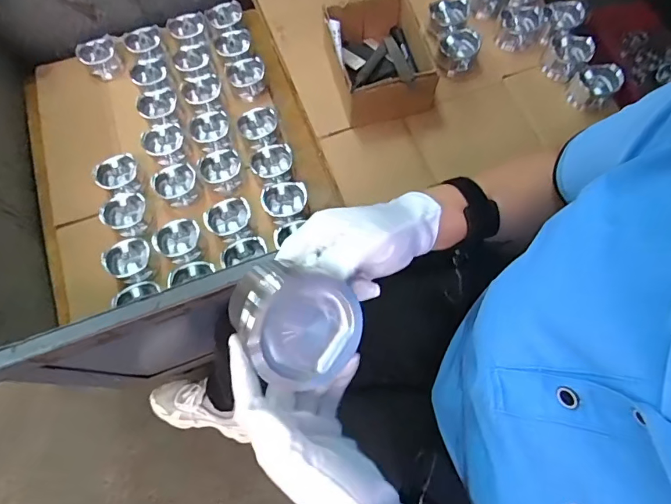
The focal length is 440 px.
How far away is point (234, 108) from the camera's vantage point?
0.869 meters

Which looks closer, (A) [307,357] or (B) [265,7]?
(A) [307,357]

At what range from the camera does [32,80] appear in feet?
2.937

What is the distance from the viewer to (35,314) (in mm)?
644

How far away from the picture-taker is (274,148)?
77.6 centimetres

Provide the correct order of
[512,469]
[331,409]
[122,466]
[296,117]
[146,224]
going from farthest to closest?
[122,466], [296,117], [146,224], [331,409], [512,469]

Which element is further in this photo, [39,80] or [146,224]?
[39,80]

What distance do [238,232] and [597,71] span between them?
669mm

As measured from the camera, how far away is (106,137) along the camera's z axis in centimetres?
83.1

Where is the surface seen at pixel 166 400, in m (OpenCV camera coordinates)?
(-0.368, 0.322, 0.950)

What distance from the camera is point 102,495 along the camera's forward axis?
106.0 centimetres

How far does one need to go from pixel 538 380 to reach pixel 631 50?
5.036 ft

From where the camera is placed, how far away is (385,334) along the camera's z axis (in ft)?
1.843

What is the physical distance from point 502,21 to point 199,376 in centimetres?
96.5

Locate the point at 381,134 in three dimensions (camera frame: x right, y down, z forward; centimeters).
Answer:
(8.0, -20.6, 76.7)

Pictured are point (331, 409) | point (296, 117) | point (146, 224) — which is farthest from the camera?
point (296, 117)

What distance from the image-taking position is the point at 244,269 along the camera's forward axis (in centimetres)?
50.8

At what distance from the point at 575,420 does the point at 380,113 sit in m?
0.637

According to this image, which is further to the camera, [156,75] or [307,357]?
[156,75]

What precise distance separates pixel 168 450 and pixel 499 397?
1.036 meters

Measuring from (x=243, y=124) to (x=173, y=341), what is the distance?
46.2cm

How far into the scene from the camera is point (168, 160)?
797 mm

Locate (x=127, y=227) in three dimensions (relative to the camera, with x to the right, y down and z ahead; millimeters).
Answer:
(-350, -41, 735)
